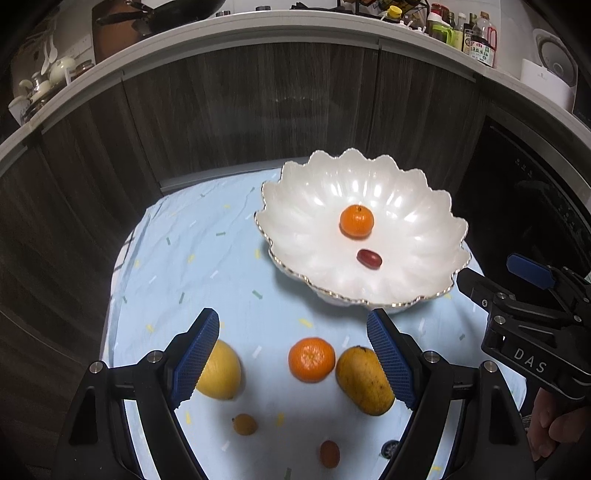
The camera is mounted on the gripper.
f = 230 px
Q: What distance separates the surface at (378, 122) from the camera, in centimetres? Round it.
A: From where the picture was taken, the surface at (378, 122) is about 50 cm away.
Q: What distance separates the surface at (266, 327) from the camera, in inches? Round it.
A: The camera sees the surface at (266, 327) at a depth of 9 in.
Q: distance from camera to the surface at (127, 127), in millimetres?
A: The z-distance from the camera to the surface at (127, 127) is 382 mm.
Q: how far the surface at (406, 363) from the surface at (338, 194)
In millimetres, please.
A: distance from the surface at (406, 363) to the surface at (338, 194) is roughly 320 mm
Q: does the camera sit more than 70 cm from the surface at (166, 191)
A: no
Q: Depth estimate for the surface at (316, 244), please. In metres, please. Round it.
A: The depth of the surface at (316, 244) is 0.31 m.
